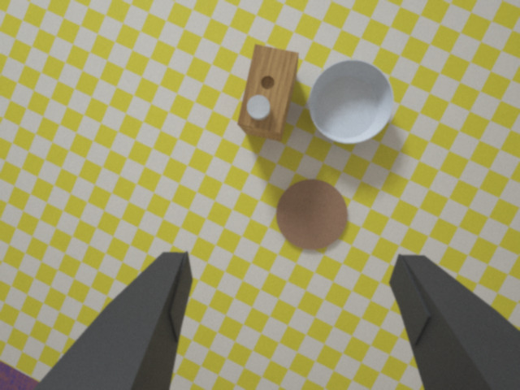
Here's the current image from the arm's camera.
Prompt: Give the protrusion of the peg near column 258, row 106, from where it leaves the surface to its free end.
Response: ~1.0cm

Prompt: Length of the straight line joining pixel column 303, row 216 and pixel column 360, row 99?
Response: ~15.5cm

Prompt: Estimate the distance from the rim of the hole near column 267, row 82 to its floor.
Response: ~0.6cm

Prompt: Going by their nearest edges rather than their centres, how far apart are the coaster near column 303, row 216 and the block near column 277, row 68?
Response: ~5.4cm

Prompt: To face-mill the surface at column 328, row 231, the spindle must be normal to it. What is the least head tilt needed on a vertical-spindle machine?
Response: ~0°

